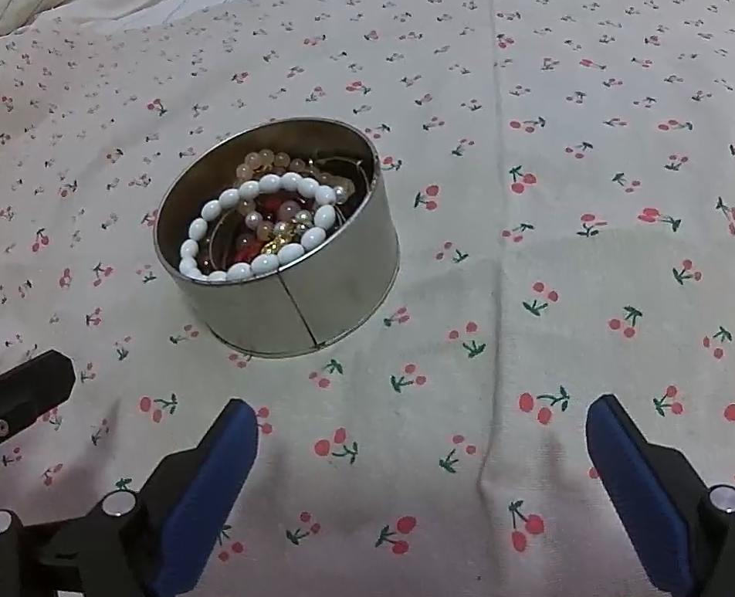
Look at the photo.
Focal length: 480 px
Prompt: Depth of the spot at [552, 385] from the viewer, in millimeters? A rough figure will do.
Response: about 150 mm

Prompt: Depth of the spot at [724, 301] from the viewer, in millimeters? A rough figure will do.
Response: about 145 mm

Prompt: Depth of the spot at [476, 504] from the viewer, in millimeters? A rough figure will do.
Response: about 136 mm

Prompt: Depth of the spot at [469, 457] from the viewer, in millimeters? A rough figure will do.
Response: about 147 mm

